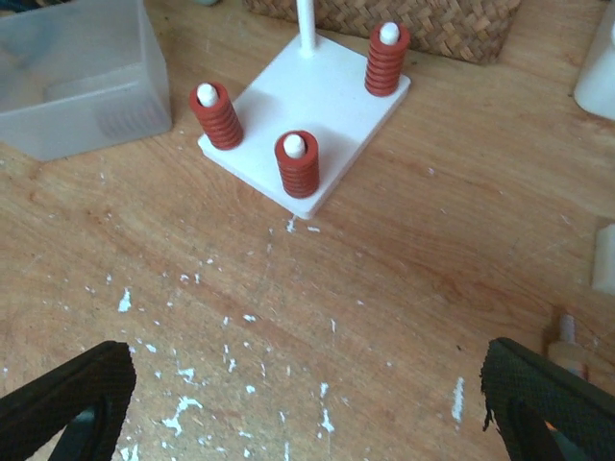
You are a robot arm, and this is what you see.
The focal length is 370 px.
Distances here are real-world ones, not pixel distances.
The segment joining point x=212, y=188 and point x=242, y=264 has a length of 2.9 inches.
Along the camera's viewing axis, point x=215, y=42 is 15.2 inches out.
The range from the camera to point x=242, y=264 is 11.6 inches.
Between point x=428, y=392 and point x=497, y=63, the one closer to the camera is point x=428, y=392.
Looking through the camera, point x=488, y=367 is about 3.7 inches away.
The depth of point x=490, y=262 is 11.1 inches.
